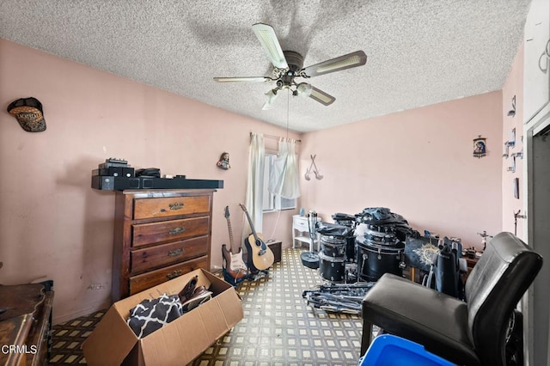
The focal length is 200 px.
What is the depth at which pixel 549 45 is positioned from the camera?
907 mm

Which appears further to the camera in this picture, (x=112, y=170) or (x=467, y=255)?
(x=467, y=255)

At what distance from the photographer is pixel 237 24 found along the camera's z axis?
1.30m

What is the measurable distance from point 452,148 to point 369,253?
1.67 meters

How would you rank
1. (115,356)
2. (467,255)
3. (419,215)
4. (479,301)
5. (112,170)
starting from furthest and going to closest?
1. (419,215)
2. (467,255)
3. (112,170)
4. (115,356)
5. (479,301)

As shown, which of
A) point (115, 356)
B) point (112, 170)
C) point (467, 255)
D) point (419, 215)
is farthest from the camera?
point (419, 215)

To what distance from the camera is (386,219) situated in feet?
7.82

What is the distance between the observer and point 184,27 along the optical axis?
134 cm

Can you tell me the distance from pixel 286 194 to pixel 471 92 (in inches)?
101

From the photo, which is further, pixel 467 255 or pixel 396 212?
pixel 396 212

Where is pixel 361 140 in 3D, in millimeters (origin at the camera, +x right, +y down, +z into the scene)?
(1427, -703, 3227)

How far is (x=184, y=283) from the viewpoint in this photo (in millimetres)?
1835

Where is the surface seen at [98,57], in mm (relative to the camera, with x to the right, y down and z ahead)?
(-1518, -1075, 1679)

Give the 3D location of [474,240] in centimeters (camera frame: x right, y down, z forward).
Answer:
(233, 68, 228)

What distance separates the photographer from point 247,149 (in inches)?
123

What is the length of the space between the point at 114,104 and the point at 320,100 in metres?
2.02

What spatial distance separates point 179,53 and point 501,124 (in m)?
3.34

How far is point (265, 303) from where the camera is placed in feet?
6.77

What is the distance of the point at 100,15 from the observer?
1243 millimetres

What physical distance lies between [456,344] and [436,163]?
7.48 ft

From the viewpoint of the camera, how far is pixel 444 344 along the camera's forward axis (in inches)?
36.4

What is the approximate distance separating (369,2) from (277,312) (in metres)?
2.50

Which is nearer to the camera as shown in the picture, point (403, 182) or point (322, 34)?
point (322, 34)
